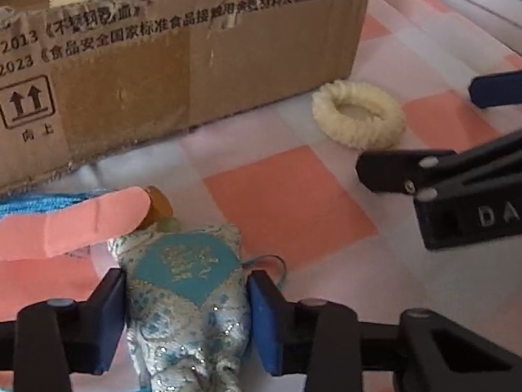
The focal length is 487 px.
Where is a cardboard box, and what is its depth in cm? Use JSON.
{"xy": [195, 54], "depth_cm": 19.0}
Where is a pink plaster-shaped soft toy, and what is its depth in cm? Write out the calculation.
Pixel: (71, 227)
Edges: (67, 206), (77, 249)
Size in the image = √((77 − 67)² + (249 − 206)²) = 44 px
Actual size ≈ 1.6 cm
Distance from the camera = focal length × actual size / size in the image = 487 × 1.6 / 44 = 17.7 cm
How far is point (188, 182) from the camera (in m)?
0.206
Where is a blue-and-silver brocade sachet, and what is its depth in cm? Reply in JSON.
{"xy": [188, 302], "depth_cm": 13.3}
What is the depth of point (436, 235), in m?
0.136
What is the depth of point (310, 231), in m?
0.189
